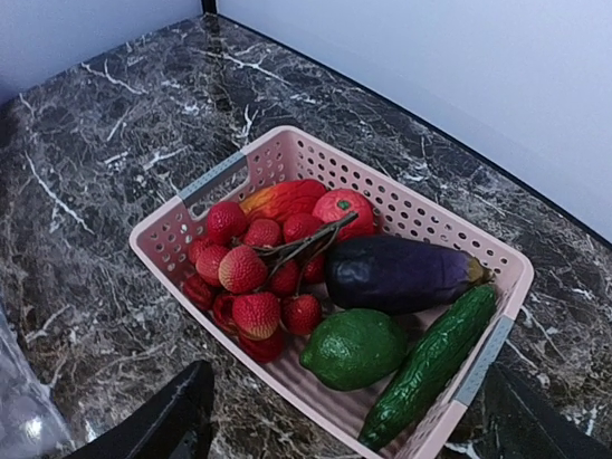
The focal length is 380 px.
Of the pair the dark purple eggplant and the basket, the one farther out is the basket.
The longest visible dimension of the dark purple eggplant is 12.4 centimeters.
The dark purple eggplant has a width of 6.2 centimeters.
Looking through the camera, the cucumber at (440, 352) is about 27.5 centimeters away.
